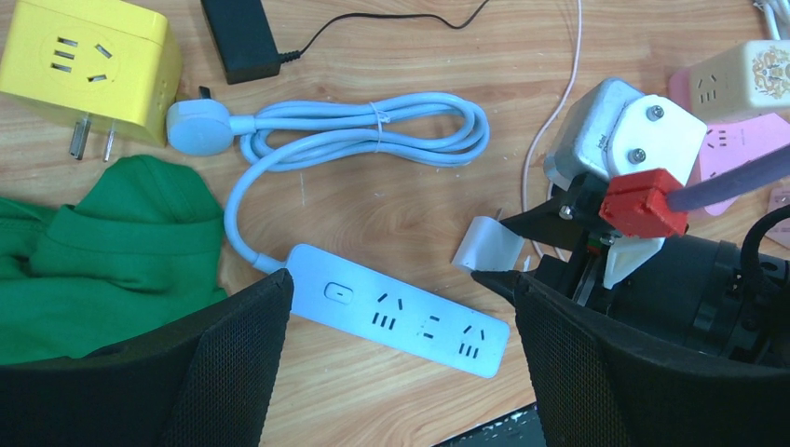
To tow the green cloth at 93,261 closer to the centre of the photo, which side of it should the rope be tied to, right or left?
right
Which side of the yellow cube adapter, left or right in the camera view, faces away from the plug?
left
Suppose a laser rangefinder on the camera measures both. Which reflection returns later, the yellow cube adapter or the plug?
the plug
If a robot cleared objects in order of distance from the camera, farthest first, would the yellow cube adapter be cleared before the plug?
no
A mislabeled point sits on the yellow cube adapter although it was supposed to mark the plug. Is the mistake an offset to the right or left?
left
With y measured downward from the top of the image, whose center has the lower y number, the plug or the yellow cube adapter?
the yellow cube adapter
